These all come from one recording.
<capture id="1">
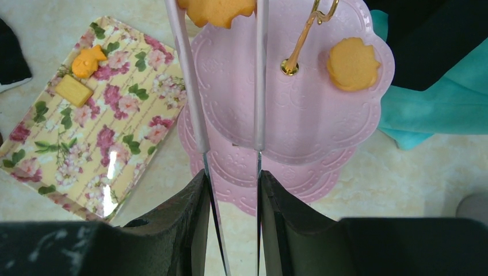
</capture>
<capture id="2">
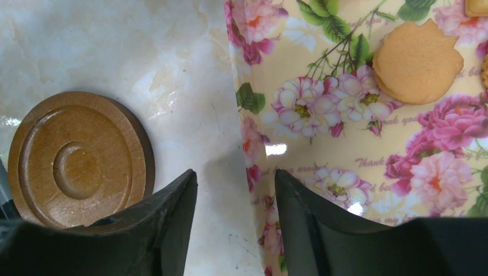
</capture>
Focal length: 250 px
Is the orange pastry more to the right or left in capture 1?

left

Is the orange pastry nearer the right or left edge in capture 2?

right

